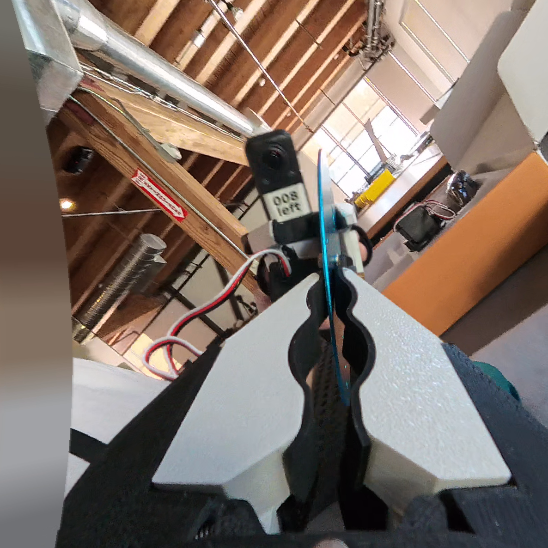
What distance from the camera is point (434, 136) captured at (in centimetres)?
65.4

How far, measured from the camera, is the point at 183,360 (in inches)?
196.07

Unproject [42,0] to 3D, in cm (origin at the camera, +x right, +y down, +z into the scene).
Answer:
(-110.6, -133.3, 220.3)

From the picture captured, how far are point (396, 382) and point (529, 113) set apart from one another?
1.284 feet

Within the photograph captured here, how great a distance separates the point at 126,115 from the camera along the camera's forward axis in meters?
3.02

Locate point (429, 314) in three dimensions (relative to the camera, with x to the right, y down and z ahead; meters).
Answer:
(0.176, 0.047, 0.393)

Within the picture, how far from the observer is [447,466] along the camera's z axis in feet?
0.19

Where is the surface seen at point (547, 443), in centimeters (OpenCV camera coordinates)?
(5.2, 3.2, 6.0)

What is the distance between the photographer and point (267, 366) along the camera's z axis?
0.291 ft

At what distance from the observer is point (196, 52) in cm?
465.2

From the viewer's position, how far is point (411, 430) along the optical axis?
67 millimetres

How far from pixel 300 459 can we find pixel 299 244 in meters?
0.26

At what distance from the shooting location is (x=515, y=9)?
0.60 meters

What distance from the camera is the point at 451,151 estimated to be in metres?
0.65
